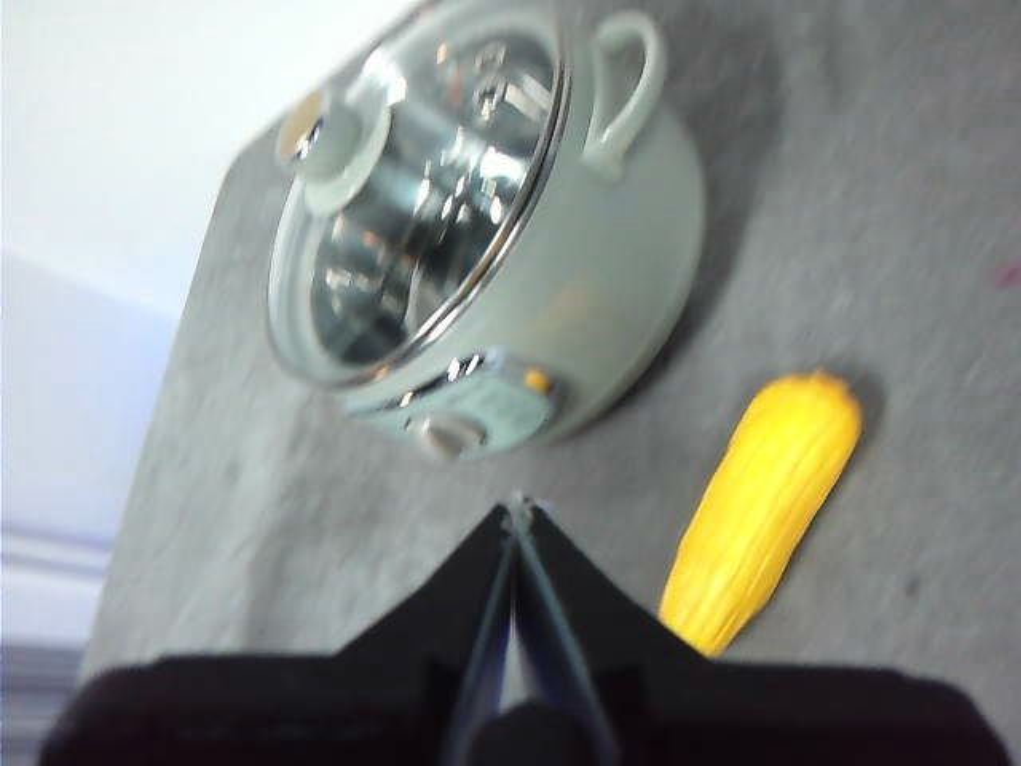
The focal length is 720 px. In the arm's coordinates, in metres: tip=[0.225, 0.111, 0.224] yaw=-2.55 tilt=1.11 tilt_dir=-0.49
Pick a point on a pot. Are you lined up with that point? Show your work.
Pot: pixel (536, 158)
Spot straight below the gripper: (916, 675)
Error right in the picture ≈ -0.053 m
Error up in the picture ≈ 0.190 m
Picture right, in the arm's axes = (cos(yaw), sin(yaw)) = (cos(-2.55), sin(-2.55)) = (-0.830, -0.558)
Picture up, in the arm's axes = (-sin(yaw), cos(yaw)) = (0.558, -0.830)
Move = error right × picture right + error up × picture up = -0.053 × (-0.830, -0.558) + 0.190 × (0.558, -0.830) = (0.150, -0.128) m
New position = tip + move = (0.225, 0.111) + (0.150, -0.128) = (0.375, -0.017) m
Length of the move = √(0.150² + (-0.128)²) = 0.197 m
Lined up (within 0.02 m)? 0.197 ≥ 0.02, so no
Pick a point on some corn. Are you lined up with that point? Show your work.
Corn: pixel (795, 434)
Spot straight below the gripper: (916, 675)
Error right in the picture ≈ -0.011 m
Error up in the picture ≈ 0.091 m
Picture right, in the arm's axes = (cos(yaw), sin(yaw)) = (cos(-2.55), sin(-2.55)) = (-0.830, -0.558)
Picture up, in the arm's axes = (-sin(yaw), cos(yaw)) = (0.558, -0.830)
Move = error right × picture right + error up × picture up = -0.011 × (-0.830, -0.558) + 0.091 × (0.558, -0.830) = (0.060, -0.069) m
New position = tip + move = (0.225, 0.111) + (0.060, -0.069) = (0.285, 0.042) m
Length of the move = √(0.060² + (-0.069)²) = 0.091 m
Lined up (within 0.02 m)? 0.091 ≥ 0.02, so no
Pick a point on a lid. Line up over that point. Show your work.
Lid: pixel (423, 179)
Spot straight below the gripper: (916, 675)
Error right in the picture ≈ -0.182 m
Error up in the picture ≈ 0.299 m
Picture right, in the arm's axes = (cos(yaw), sin(yaw)) = (cos(-2.55), sin(-2.55)) = (-0.830, -0.558)
Picture up, in the arm's axes = (-sin(yaw), cos(yaw)) = (0.558, -0.830)
Move = error right × picture right + error up × picture up = -0.182 × (-0.830, -0.558) + 0.299 × (0.558, -0.830) = (0.318, -0.147) m
New position = tip + move = (0.225, 0.111) + (0.318, -0.147) = (0.543, -0.036) m
Length of the move = √(0.318² + (-0.147)²) = 0.350 m
Lined up to begin with (within 0.02 m)? 0.350 ≥ 0.02, so no
